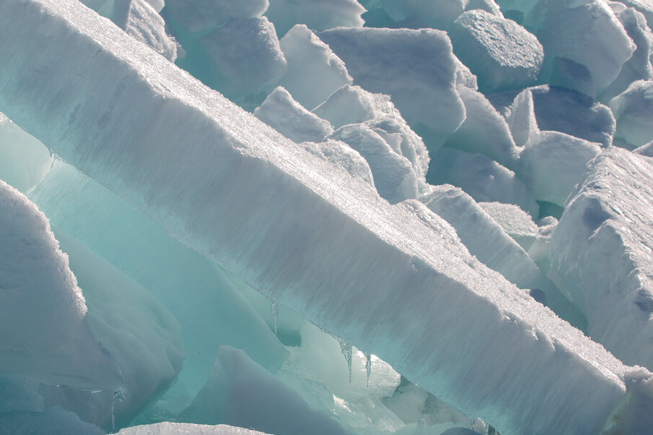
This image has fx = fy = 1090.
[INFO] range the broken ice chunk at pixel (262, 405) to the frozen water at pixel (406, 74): 2.09 m.
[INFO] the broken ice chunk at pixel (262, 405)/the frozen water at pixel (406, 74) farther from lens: The frozen water.
